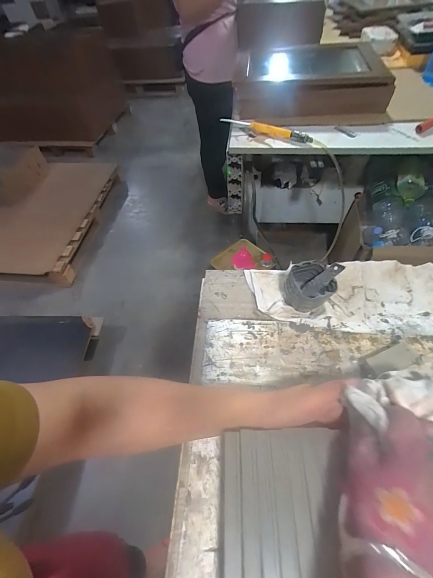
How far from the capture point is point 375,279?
470 mm

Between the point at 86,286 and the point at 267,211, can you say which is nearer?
the point at 267,211

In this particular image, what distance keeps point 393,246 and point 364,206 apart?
231 millimetres

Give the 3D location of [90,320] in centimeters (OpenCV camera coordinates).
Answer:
(-68.1, 16.9, 149.1)

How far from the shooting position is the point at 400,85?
1.08 metres

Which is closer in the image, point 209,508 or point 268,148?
point 209,508

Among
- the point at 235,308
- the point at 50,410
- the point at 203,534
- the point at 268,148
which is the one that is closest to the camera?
the point at 50,410

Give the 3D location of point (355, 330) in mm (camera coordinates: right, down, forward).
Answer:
(213, 63, 421)

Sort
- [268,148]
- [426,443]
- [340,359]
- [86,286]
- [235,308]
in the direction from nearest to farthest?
1. [426,443]
2. [340,359]
3. [235,308]
4. [268,148]
5. [86,286]

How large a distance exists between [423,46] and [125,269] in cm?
189.4

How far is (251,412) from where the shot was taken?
0.31 m

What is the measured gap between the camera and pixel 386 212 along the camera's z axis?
110.7 cm

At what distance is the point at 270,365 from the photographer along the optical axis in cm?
40.1

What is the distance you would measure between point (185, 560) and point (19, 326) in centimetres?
165.4

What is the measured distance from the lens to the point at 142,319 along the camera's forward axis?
1674mm

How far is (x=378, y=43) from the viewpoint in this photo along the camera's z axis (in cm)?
112.8

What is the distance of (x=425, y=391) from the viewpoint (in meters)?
0.27

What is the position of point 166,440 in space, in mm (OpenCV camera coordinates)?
(-54, 164, 299)

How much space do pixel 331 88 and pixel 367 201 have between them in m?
0.52

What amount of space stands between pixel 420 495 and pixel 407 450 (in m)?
0.03

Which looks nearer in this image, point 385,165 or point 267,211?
point 385,165

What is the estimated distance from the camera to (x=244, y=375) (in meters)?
0.39

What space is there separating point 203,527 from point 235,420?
0.12 meters
